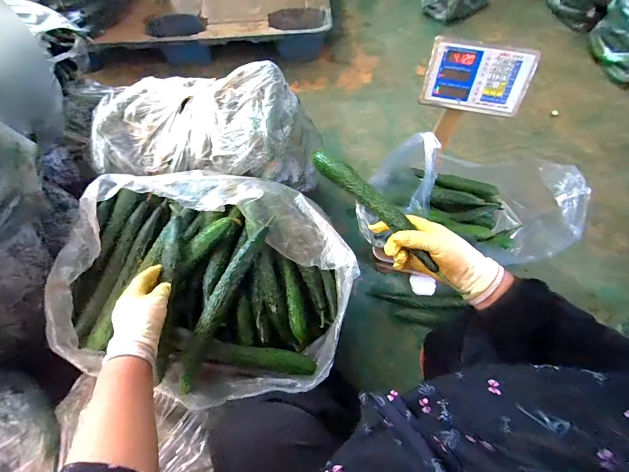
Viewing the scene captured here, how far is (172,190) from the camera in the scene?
609 mm

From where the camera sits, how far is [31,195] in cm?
51.1

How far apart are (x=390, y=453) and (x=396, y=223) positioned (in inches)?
10.89

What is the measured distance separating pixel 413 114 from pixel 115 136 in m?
1.001

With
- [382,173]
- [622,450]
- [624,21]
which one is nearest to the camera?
[622,450]

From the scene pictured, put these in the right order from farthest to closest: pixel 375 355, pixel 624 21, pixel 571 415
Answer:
pixel 624 21
pixel 375 355
pixel 571 415

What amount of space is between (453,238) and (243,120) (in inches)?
20.60

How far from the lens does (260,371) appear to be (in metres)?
0.511

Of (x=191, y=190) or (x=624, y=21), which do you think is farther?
(x=624, y=21)

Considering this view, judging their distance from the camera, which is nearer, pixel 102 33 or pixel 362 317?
pixel 362 317

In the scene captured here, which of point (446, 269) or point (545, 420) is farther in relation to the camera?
point (446, 269)

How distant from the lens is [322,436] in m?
0.423

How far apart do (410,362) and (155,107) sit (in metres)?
0.899

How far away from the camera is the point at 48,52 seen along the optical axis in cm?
68.1

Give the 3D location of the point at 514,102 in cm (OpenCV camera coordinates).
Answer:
(48.9, -32.4, 72.4)

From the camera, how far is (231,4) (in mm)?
1204

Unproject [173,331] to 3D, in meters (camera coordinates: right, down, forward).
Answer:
(-0.232, 0.157, 0.489)

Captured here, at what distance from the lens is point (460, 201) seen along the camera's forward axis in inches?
29.93

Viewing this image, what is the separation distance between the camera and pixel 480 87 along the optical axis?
72.1 cm

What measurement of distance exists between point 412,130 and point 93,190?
108.8 centimetres

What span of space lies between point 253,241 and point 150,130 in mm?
382

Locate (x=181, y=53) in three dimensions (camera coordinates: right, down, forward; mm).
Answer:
(-559, -769, 1253)

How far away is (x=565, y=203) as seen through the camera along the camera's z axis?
1.677 ft
